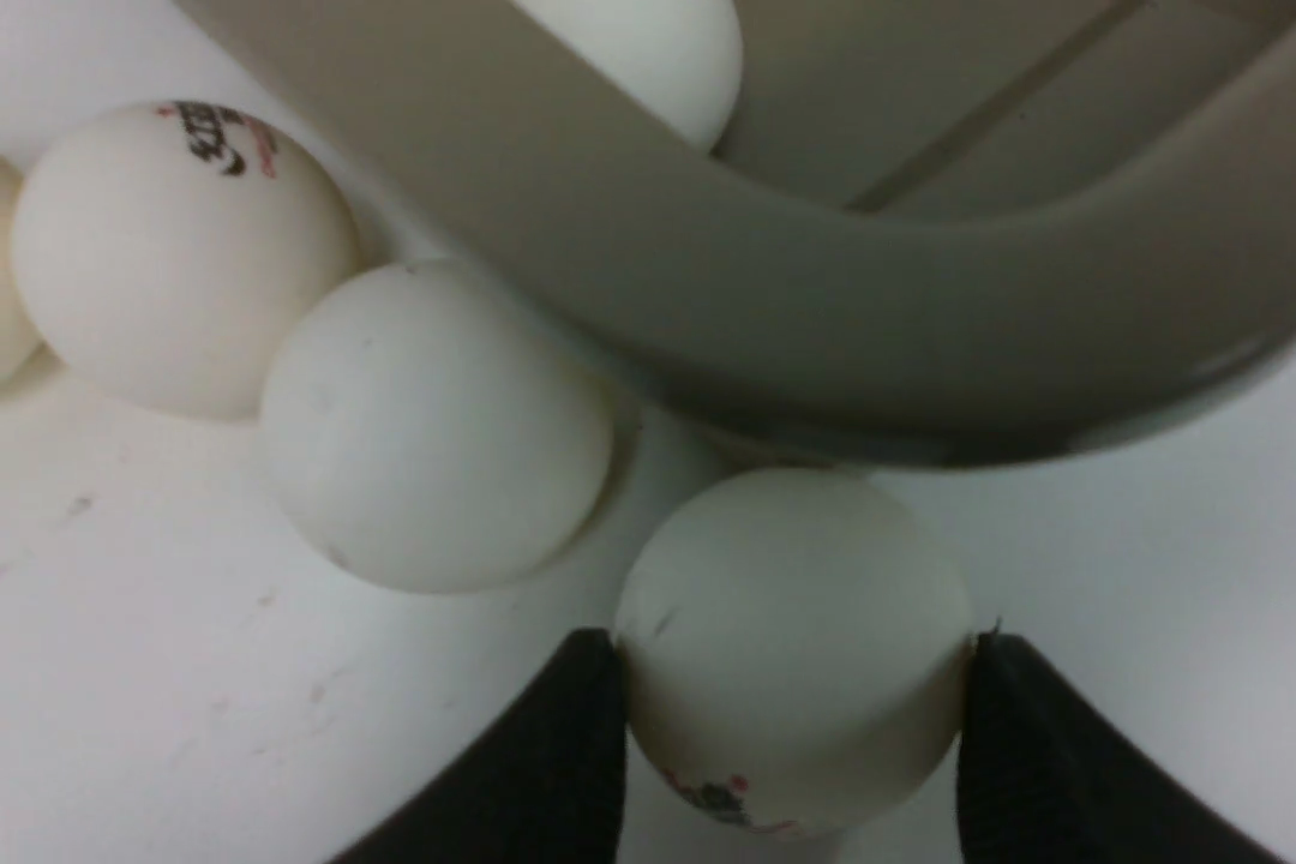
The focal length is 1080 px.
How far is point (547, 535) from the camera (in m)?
0.13
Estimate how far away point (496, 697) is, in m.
0.13
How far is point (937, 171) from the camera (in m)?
0.17
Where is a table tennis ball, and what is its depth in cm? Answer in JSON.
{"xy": [181, 257], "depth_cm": 12.6}
